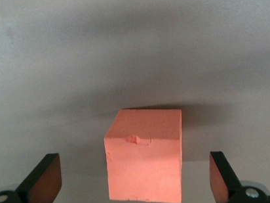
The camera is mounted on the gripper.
the orange block at pixel 144,162 camera depth (inches) = 8.4
width of the orange block at pixel 144,162 in scene (inches) = 2.5
